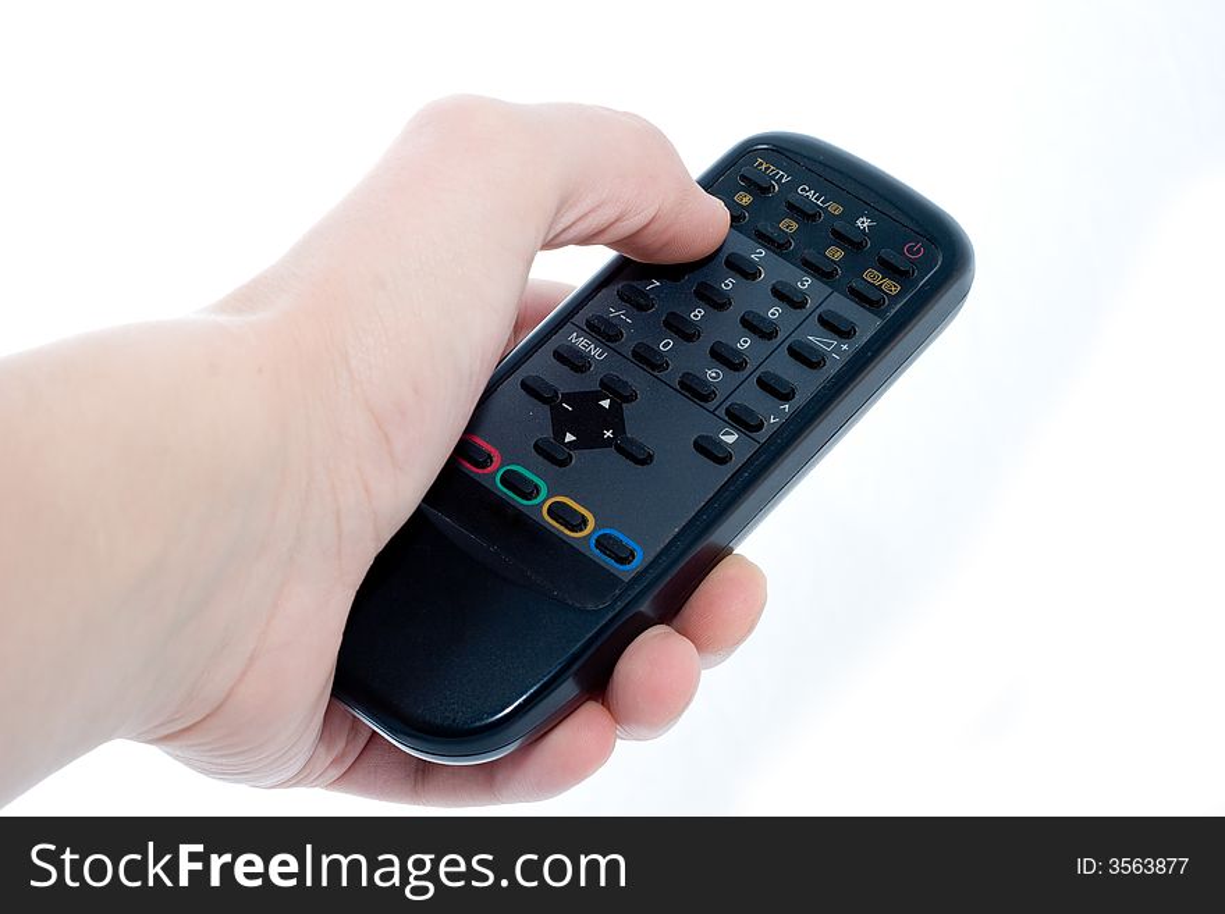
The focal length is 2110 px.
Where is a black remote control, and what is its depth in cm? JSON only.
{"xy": [642, 445], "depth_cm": 46.0}
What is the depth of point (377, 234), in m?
0.430
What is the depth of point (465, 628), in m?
0.440
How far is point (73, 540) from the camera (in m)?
0.375
